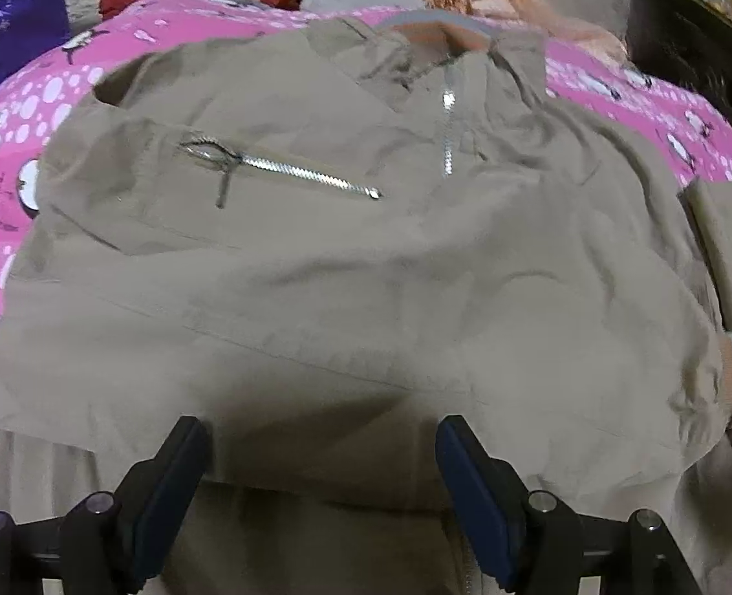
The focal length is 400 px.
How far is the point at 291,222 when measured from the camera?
175mm

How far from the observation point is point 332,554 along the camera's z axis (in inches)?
4.57

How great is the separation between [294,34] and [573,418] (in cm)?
26.0

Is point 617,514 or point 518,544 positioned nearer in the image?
point 518,544

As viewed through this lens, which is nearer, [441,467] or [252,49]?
[441,467]

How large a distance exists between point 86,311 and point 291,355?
0.09 metres

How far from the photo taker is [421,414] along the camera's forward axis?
141 millimetres

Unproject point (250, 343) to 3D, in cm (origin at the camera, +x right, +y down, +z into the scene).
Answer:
(-4.1, 1.6, 13.6)

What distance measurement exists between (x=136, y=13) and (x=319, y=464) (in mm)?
344

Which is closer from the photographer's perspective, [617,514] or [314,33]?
[617,514]

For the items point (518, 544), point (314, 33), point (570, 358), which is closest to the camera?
point (518, 544)

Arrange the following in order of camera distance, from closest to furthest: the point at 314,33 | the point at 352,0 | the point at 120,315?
the point at 120,315
the point at 314,33
the point at 352,0

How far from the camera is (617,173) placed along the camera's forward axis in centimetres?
21.8

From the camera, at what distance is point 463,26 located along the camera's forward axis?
0.767 ft

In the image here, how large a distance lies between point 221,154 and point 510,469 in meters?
0.17

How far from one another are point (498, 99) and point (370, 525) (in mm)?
217

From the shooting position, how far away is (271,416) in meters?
0.13

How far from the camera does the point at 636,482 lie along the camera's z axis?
0.14 m

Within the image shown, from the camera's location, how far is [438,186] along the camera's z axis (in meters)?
0.19

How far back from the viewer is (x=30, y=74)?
0.20m

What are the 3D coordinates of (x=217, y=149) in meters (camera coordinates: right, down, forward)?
(-0.069, -0.072, 0.172)

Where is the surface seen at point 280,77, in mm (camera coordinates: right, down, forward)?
(-43, -120, 189)

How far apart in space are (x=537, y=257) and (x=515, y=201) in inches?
1.12
